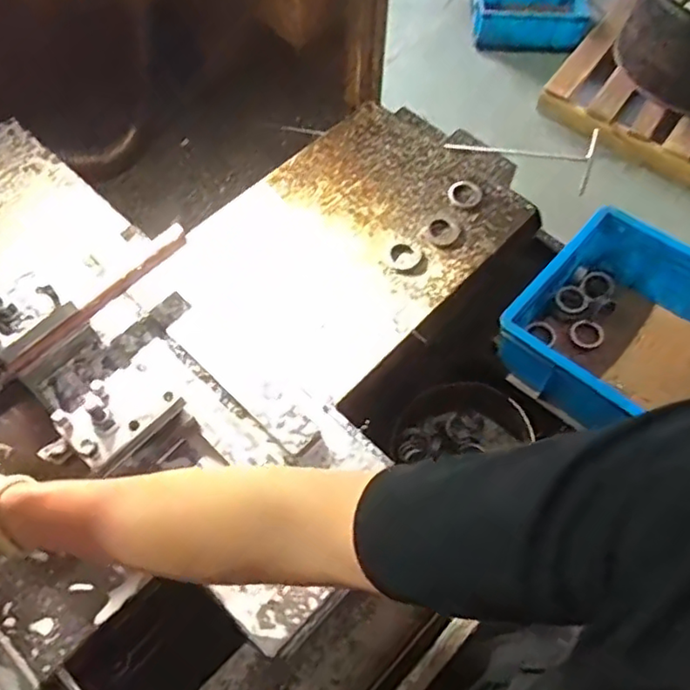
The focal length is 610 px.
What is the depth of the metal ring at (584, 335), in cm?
87.9
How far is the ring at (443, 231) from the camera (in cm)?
82.4
